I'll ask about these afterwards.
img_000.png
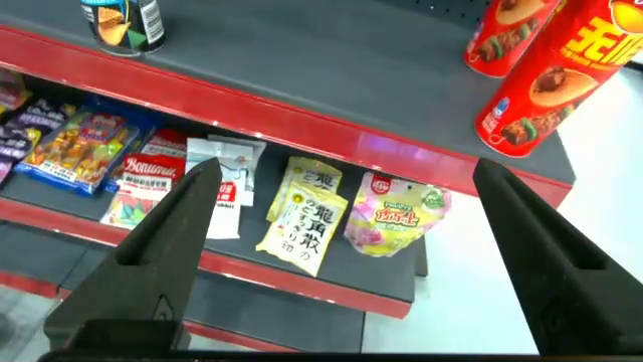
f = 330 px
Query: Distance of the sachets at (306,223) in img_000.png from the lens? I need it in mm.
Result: 707 mm
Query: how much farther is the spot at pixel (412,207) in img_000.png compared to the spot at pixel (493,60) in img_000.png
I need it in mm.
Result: 189 mm
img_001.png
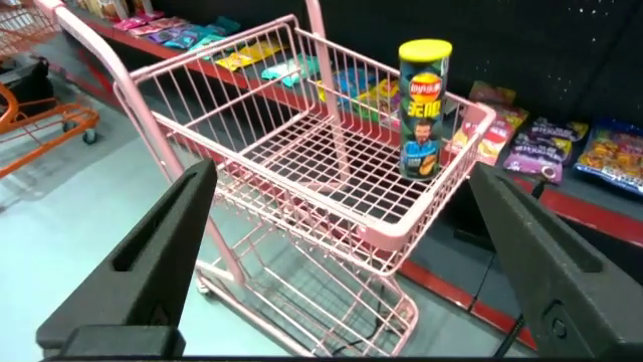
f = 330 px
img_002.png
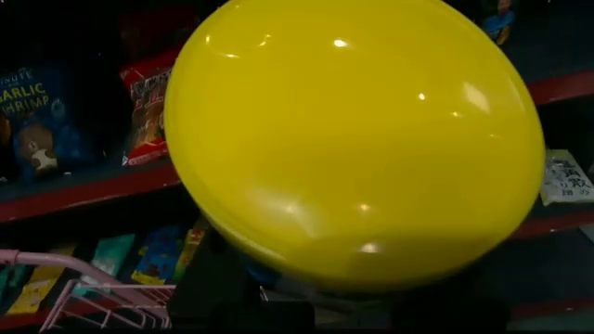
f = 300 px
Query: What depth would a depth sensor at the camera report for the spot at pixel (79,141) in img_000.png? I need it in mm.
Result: 705 mm
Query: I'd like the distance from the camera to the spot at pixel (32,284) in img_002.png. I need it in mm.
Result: 963 mm
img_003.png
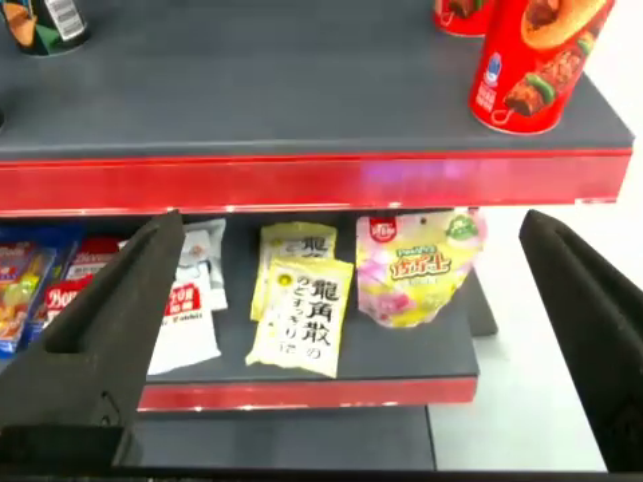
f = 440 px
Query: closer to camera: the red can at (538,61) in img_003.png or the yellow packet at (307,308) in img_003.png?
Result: the red can
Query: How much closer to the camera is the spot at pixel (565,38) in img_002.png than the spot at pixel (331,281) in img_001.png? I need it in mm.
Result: 475 mm
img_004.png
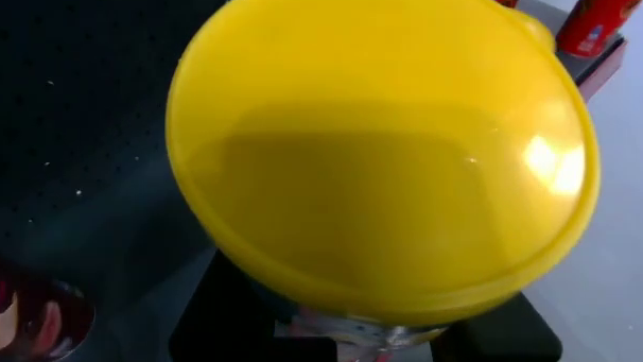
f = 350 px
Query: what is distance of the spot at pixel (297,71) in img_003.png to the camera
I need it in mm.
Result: 373 mm
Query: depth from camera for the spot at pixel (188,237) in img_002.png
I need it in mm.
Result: 958 mm
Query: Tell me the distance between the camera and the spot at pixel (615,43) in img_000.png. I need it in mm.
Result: 242 mm
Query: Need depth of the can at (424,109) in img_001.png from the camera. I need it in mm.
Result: 469 mm
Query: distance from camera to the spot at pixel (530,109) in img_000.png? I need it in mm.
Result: 301 mm
